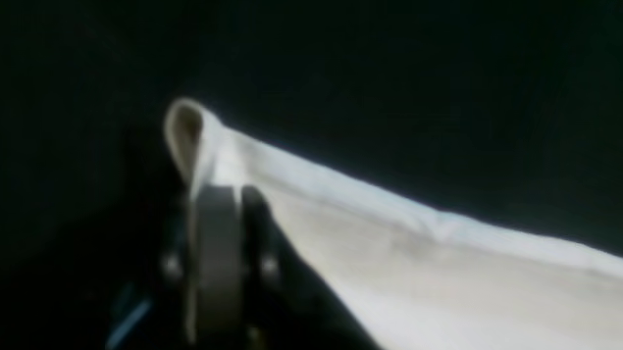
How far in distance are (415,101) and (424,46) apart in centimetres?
1.5

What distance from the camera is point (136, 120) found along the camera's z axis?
12.1cm

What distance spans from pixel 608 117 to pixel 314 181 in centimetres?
9.6

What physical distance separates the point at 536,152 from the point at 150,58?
0.108m

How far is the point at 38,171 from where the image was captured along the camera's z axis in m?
0.110

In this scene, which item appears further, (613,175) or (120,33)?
(613,175)

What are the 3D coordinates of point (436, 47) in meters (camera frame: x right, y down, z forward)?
(0.032, -0.033, 0.156)

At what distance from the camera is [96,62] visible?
0.119 m

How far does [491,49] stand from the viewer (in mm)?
163

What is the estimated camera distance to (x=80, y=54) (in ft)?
0.388

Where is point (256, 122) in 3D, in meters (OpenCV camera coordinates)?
(-0.014, -0.013, 0.132)

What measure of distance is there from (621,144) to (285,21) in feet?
0.351

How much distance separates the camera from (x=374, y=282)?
0.436ft

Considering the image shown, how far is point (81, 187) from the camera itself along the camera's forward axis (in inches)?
4.45

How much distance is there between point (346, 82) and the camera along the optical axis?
0.472 ft

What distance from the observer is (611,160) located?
0.174m

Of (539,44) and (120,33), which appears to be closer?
(120,33)

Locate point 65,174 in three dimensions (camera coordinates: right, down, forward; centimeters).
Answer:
(-5.5, -0.1, 11.2)
